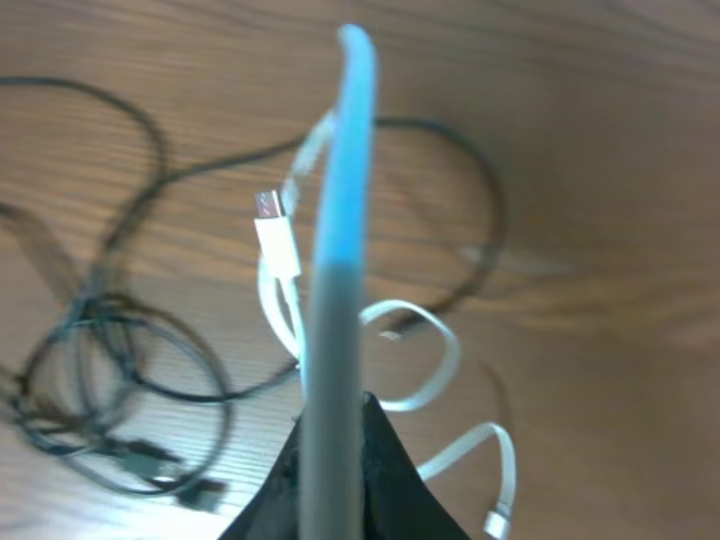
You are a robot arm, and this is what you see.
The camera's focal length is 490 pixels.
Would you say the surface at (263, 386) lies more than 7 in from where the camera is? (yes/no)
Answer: Yes
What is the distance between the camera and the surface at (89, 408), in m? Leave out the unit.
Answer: 0.331
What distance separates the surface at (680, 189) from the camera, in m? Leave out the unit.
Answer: 0.371
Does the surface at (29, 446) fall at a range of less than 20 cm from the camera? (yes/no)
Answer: No
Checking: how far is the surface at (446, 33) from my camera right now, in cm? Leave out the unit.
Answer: 37.6
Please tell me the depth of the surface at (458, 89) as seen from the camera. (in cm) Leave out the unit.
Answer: 37.2
